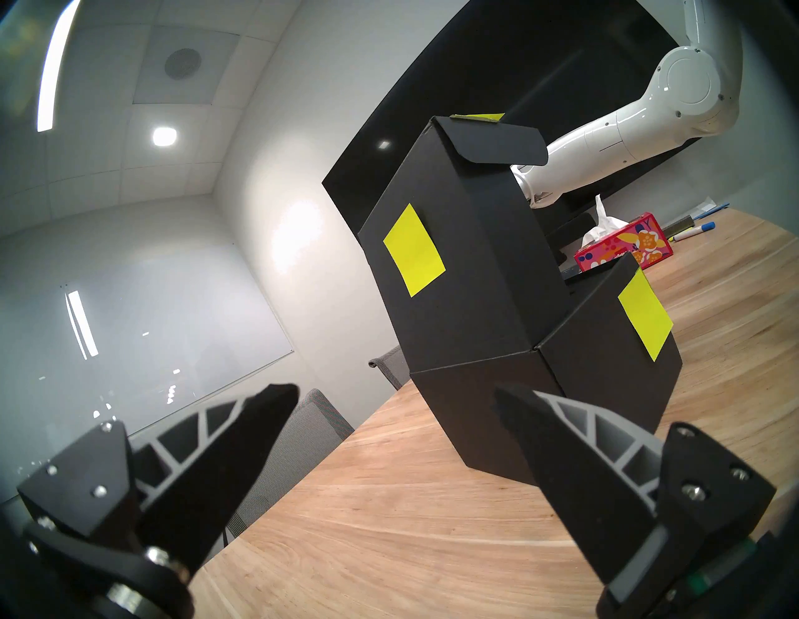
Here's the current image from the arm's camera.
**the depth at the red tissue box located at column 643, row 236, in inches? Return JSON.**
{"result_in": 27.4}

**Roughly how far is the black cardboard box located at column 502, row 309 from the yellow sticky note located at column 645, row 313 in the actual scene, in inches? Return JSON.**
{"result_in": 6.9}

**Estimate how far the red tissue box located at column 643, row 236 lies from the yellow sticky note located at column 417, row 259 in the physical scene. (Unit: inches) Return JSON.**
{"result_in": 28.4}

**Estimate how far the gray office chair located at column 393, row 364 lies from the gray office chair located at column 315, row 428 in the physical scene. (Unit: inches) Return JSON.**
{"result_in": 17.5}

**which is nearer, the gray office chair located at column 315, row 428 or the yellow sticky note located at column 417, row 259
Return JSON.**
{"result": "yellow sticky note"}

